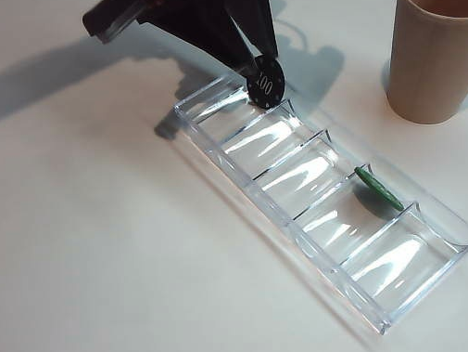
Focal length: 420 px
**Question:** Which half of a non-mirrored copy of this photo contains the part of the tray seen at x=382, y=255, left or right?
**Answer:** right

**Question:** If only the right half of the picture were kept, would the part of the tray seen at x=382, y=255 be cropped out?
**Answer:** no

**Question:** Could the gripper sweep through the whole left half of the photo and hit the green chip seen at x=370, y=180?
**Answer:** no

